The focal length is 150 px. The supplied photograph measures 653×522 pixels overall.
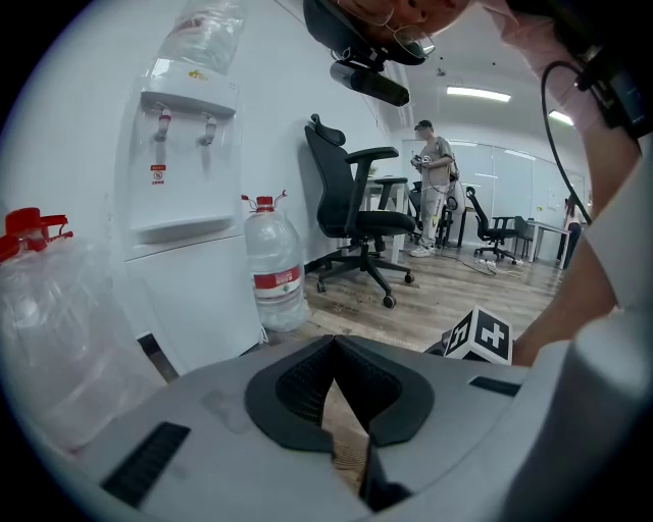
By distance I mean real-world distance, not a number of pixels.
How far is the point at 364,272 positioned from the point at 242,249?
0.932 metres

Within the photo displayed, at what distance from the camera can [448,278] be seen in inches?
40.46

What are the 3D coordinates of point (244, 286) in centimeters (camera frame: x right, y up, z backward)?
(-24.3, -7.6, -40.6)

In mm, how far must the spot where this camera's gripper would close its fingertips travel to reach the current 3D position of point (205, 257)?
354

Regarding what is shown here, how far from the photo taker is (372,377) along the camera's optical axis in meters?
0.068

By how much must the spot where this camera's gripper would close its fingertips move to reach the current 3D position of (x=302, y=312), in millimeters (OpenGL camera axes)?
(-123, -167, -522)

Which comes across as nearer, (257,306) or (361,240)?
(257,306)

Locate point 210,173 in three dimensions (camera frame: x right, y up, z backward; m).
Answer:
(-0.280, 0.205, -0.283)

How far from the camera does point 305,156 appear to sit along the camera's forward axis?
0.886 meters

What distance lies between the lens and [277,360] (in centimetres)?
7.1

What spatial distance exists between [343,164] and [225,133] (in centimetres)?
88.9

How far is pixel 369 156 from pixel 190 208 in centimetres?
63.9

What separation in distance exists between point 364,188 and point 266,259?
1.656 feet

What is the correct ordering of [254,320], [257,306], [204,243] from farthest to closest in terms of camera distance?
[257,306] > [254,320] > [204,243]

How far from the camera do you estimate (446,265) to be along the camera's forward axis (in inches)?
52.43

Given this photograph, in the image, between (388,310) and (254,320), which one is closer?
(254,320)

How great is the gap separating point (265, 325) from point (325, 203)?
674 millimetres

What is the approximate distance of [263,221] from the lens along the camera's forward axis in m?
0.494

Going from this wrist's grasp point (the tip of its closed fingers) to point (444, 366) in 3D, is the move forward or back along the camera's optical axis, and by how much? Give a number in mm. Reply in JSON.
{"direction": "back", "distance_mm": 55}

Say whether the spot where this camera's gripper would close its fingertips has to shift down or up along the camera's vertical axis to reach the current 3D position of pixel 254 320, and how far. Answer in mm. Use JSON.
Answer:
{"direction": "down", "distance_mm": 140}

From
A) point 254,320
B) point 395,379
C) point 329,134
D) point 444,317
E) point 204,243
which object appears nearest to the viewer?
point 395,379

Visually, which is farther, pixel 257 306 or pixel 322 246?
pixel 322 246

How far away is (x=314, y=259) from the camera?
3.859 feet

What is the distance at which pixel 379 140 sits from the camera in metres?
2.169

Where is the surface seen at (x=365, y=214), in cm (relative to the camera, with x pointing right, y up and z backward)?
(17.0, 21.7, -70.1)

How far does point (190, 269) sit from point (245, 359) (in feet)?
1.085

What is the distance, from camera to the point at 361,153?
559mm
